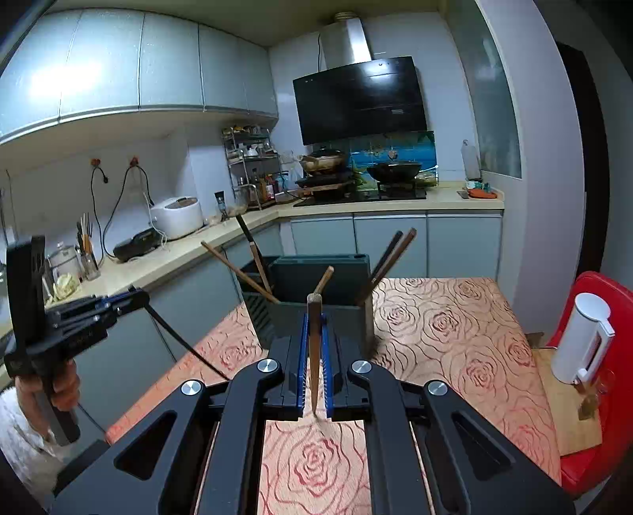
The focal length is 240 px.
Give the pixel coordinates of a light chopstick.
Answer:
[314, 356]

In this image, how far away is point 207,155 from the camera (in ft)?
4.299

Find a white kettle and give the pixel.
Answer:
(581, 340)

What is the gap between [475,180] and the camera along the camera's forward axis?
120.3cm

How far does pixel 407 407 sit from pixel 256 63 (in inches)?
80.24

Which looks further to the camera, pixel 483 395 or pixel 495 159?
pixel 495 159

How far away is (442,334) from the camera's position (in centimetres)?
38.5

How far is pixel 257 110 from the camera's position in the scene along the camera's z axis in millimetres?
1430

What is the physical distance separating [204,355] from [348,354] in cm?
44.9

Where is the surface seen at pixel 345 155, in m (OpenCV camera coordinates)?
(0.183, -0.628, 1.367)

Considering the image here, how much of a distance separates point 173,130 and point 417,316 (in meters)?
1.594

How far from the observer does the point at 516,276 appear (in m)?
0.719

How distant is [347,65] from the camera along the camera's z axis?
1200mm

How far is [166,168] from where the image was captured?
1.295 meters

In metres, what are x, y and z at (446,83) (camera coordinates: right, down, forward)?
(0.856, -1.144, 1.093)

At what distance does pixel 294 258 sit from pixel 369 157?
4.572ft

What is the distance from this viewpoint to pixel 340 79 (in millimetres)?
1262

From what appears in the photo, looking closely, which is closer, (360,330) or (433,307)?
(360,330)
